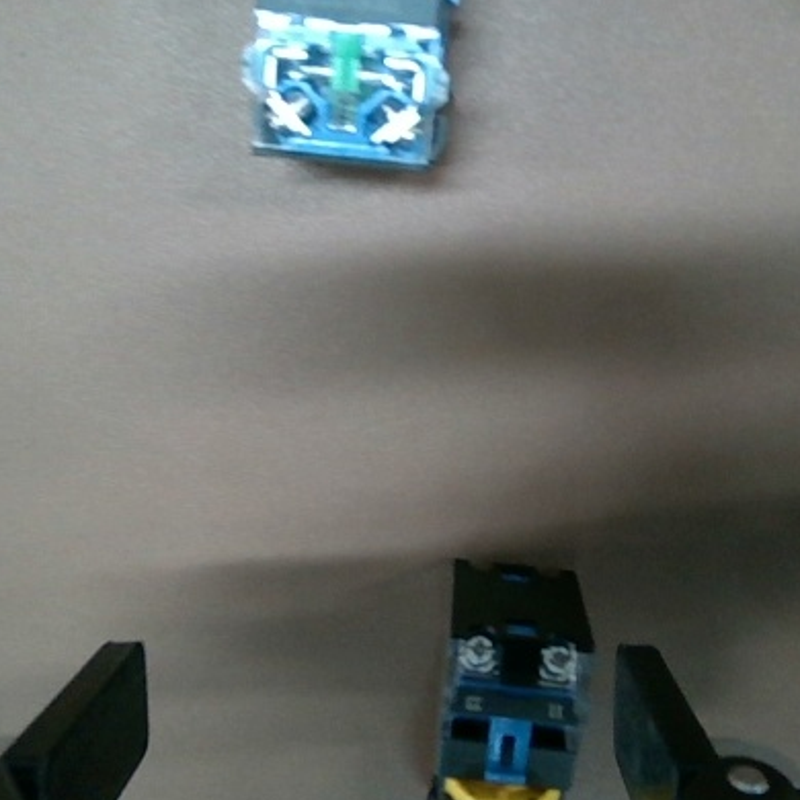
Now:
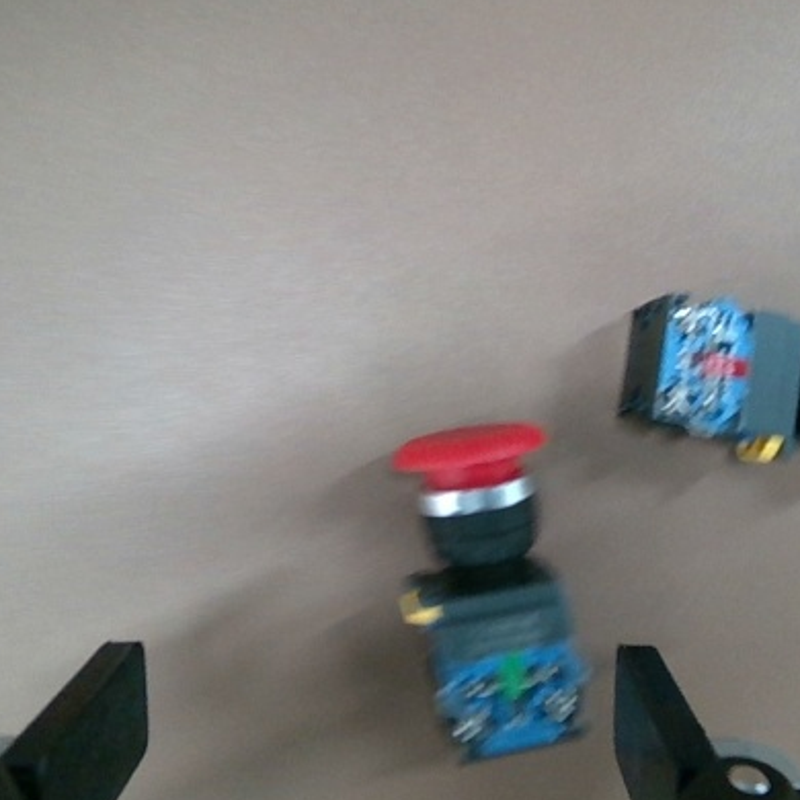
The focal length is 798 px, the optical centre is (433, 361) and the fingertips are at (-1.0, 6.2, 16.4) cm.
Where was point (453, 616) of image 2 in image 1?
out of view
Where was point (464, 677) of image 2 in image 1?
[276, 41]
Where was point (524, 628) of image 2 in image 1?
out of view
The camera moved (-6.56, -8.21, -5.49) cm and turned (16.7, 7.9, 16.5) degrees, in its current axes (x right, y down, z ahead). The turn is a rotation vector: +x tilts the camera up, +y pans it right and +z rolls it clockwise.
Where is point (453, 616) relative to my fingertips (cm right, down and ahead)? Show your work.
Same point in image 1: out of view, so can't triangulate
Depth by eye: about 19.9 cm
Right of the camera = (x - centre x) * depth / focal length = (453 - 433) * 19.9 / 798 = 0.5 cm
Down from the camera = (y - centre y) * depth / focal length = (616 - 361) * 19.9 / 798 = 6.4 cm
Offset = (right, down, depth) - fingertips = (0.5, 6.4, 19.9) - (-1.0, 6.2, 16.4) = (1.5, 0.2, 3.5) cm
Between the fingers? no
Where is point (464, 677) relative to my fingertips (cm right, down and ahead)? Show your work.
Same point in image 1: (276, 41)
Lens distortion: small
Without the rotation = (276, 41) rotated by (-16.7, -7.9, -16.5) degrees = (121, 349)
Parallax in x = 121 - 464 = -343 px
Pixels from centre = 121 - 433 = -312 px
Depth = (focal length * move right - pixels from centre * move ahead) / parallax = (798 * (-6.56) - (-312) * (-5.49)) / (-343) = (-5234.88 - 1712.88) / (-343) = -6947.76 / (-343) = 20.3 cm
Right of the camera = (x - centre x) * depth / focal length = (464 - 433) * 20.3 / 798 = 0.8 cm
Down from the camera = (y - centre y) * depth / focal length = (677 - 361) * 20.3 / 798 = 8.0 cm
Offset = (right, down, depth) - fingertips = (0.8, 8.0, 20.3) - (-1.0, 6.2, 16.4) = (1.8, 1.8, 3.9) cm
Between the fingers? no
